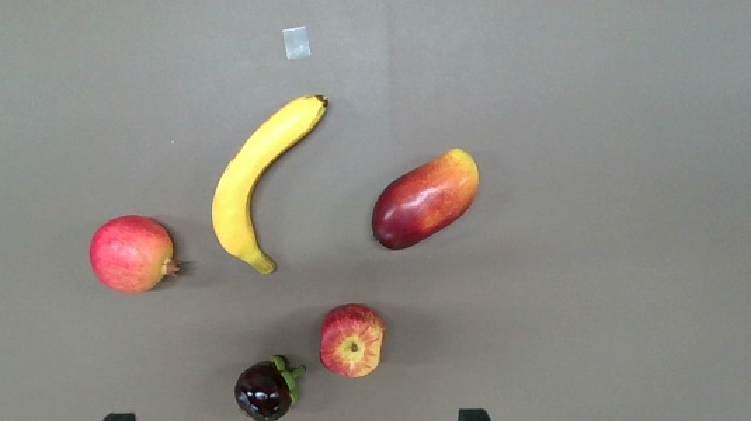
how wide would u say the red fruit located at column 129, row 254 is About 7.7 centimetres across.
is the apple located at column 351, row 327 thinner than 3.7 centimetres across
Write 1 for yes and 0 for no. 0
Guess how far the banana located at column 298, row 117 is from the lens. It's about 52.4 centimetres away.
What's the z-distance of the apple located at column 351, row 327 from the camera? Estimated at 52.5 centimetres.
